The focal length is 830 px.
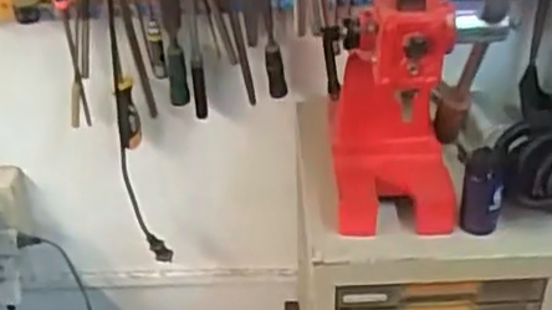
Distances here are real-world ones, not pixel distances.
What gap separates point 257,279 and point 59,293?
349 millimetres

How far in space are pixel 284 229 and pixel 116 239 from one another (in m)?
0.290

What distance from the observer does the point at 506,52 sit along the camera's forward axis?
3.626 ft

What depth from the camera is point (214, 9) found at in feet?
3.470

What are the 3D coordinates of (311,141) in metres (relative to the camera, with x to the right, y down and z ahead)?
(0.051, -0.020, 1.206)

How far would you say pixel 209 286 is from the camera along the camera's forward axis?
1.437 m

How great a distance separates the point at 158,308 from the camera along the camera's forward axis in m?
1.477

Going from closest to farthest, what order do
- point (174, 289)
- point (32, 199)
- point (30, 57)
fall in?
point (30, 57) → point (32, 199) → point (174, 289)

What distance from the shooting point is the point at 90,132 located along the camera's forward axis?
47.04 inches

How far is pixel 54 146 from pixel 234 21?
35.3cm

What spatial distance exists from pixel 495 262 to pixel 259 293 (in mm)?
601

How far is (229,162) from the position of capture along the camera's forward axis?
1.296 meters

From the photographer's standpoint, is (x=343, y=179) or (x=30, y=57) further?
(x=30, y=57)

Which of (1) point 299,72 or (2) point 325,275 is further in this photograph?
(1) point 299,72

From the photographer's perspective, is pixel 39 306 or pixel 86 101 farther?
pixel 39 306

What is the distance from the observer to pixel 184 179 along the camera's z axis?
130.9 centimetres

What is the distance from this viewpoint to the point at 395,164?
989mm

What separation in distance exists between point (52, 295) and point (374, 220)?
0.674 m

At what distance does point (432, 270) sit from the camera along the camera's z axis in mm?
937

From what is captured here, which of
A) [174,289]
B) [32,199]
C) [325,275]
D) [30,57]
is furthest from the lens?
[174,289]

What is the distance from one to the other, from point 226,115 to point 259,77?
7.9cm

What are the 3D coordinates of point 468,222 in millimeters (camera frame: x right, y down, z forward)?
(214, 75, 949)

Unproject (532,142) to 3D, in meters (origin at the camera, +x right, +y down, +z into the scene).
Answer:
(0.284, -0.014, 0.950)
